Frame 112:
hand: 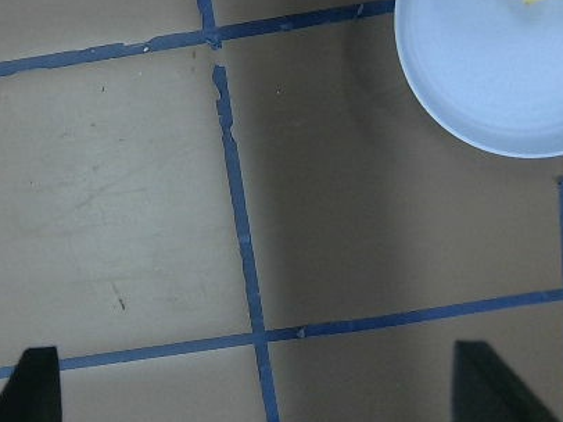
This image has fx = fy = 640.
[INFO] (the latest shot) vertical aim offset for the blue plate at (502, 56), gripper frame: 3.0 in up
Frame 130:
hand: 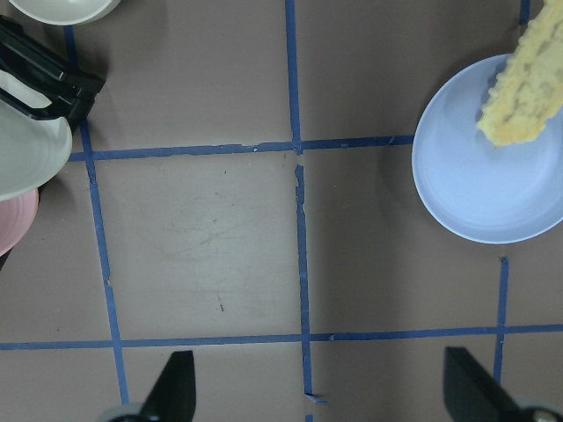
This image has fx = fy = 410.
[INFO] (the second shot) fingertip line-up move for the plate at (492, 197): 8.8 in right / 1.7 in up
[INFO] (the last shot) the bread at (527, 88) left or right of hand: Right
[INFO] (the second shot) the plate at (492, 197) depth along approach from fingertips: 12.0 in
